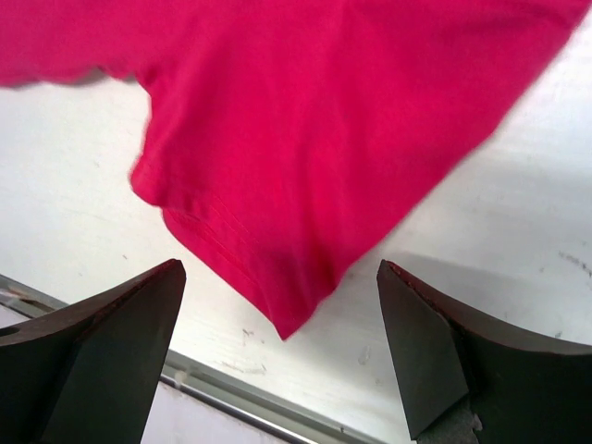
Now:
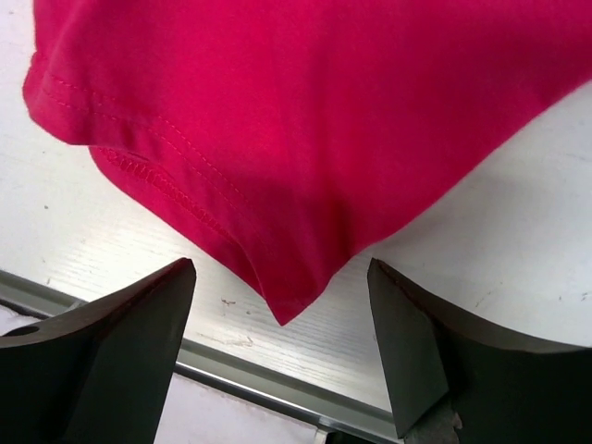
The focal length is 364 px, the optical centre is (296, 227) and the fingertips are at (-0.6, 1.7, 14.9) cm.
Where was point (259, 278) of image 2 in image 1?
[268, 305]
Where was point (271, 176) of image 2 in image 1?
[276, 230]
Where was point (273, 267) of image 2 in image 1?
[278, 295]
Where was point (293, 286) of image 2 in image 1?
[291, 307]
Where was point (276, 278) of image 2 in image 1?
[280, 303]
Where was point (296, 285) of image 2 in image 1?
[294, 307]
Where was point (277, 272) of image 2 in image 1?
[281, 298]
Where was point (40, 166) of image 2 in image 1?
[127, 226]
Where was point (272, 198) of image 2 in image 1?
[277, 245]
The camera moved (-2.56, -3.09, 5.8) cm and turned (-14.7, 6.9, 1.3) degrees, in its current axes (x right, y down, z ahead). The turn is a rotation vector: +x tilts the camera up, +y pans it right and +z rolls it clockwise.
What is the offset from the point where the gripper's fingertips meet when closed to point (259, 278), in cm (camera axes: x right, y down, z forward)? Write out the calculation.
Match in image 1: (268, 305)
Lens distortion: small
With the camera's turn undone = (268, 305) rotated by (14.7, -6.9, -1.3) degrees = (225, 212)
Parallax in y = 212 - 278 = -66 px
Pixels from centre = 212 - 227 = -15 px
Depth = (focal length * move down - pixels from centre * move ahead) / parallax = (364 * (-3.09) - (-15) * 5.8) / (-66) = (-1124.76 - (-87)) / (-66) = -1037.76 / (-66) = 15.7 cm
Right of the camera = (x - centre x) * depth / focal length = (259 - 296) * 15.7 / 364 = -1.6 cm
Down from the camera = (y - centre y) * depth / focal length = (278 - 227) * 15.7 / 364 = 2.2 cm
From the fingertips = (right, down, depth) - fingertips = (-1.6, 2.2, 15.7) - (-0.6, 1.7, 14.9) = (-1.0, 0.5, 0.8) cm
Is that point where the fingertips would close? yes
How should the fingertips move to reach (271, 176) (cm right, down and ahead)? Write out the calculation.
Match in image 1: (276, 230)
Lens distortion: small
With the camera's turn undone = (276, 230) rotated by (14.7, -6.9, -1.3) degrees = (229, 135)
Parallax in x = 229 - 271 = -42 px
Pixels from centre = 229 - 296 = -67 px
Depth = (focal length * move right - pixels from centre * move ahead) / parallax = (364 * (-2.56) - (-67) * 5.8) / (-42) = (-931.84 - (-388.6)) / (-42) = -543.24 / (-42) = 12.9 cm
Right of the camera = (x - centre x) * depth / focal length = (271 - 296) * 12.9 / 364 = -0.9 cm
Down from the camera = (y - centre y) * depth / focal length = (176 - 227) * 12.9 / 364 = -1.8 cm
From the fingertips = (right, down, depth) - fingertips = (-0.9, -1.8, 12.9) - (-0.6, 1.7, 14.9) = (-0.3, -3.5, -2.0) cm
Is that point where the fingertips would close? no
